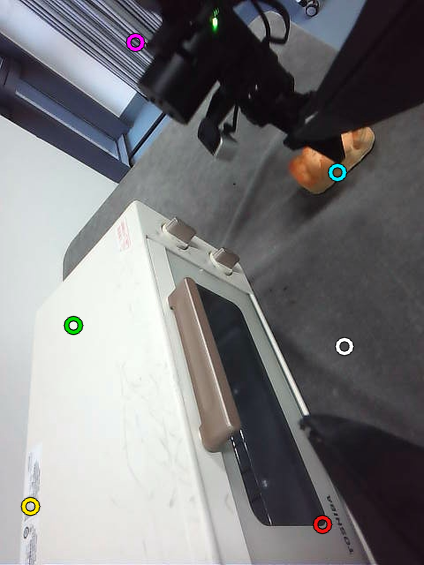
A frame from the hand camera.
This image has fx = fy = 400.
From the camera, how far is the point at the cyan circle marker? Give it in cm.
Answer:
49.5 cm
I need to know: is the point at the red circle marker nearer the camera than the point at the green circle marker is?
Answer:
Yes
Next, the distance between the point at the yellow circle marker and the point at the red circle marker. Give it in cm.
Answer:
24.2 cm
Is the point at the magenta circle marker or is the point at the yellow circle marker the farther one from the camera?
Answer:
The point at the magenta circle marker
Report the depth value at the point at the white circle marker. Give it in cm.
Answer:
41.9 cm
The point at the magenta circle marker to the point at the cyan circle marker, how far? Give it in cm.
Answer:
327.8 cm
